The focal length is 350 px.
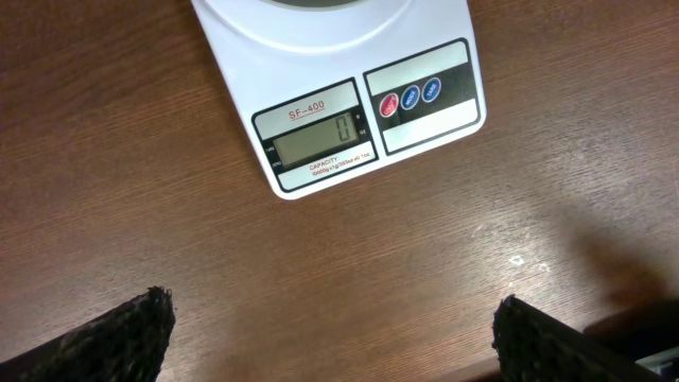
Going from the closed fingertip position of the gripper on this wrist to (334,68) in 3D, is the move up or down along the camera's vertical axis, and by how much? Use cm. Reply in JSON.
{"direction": "up", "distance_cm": 10.8}

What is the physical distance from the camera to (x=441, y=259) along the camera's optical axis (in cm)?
27.1

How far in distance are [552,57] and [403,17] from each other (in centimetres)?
12.0

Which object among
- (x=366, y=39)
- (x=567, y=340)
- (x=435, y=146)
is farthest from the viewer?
(x=435, y=146)

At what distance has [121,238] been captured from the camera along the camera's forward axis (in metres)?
0.243

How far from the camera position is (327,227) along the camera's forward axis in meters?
0.256

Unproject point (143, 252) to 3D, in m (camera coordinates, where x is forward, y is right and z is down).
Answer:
(0.247, -0.142, 0.043)

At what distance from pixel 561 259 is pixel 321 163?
0.706 ft

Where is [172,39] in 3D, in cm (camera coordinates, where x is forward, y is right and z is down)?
(21.7, -10.7, -9.6)

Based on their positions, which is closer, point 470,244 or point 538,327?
point 538,327

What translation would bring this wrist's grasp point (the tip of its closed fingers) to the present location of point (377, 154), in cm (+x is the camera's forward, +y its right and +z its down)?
(13.4, 2.5, -5.9)

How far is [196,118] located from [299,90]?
0.246 feet

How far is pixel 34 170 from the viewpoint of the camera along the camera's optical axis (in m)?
0.227

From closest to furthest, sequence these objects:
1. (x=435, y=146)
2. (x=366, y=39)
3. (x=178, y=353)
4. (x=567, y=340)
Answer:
(x=567, y=340) < (x=366, y=39) < (x=435, y=146) < (x=178, y=353)

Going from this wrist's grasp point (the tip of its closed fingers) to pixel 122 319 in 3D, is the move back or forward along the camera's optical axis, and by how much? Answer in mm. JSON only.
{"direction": "back", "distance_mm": 21}

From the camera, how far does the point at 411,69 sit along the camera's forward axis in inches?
8.42

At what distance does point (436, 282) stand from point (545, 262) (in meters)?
0.093

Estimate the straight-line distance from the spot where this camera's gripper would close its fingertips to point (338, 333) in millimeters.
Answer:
200

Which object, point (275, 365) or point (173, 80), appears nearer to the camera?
point (173, 80)

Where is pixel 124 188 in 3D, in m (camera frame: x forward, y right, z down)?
(0.235, -0.149, -0.002)

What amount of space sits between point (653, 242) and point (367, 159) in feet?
0.849

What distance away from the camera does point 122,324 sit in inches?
2.90

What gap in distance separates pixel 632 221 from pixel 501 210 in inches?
4.59

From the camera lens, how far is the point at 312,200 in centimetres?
25.0

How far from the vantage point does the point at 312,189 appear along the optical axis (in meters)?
0.232

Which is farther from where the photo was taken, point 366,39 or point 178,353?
point 178,353

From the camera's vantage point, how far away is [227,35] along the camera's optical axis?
195 millimetres
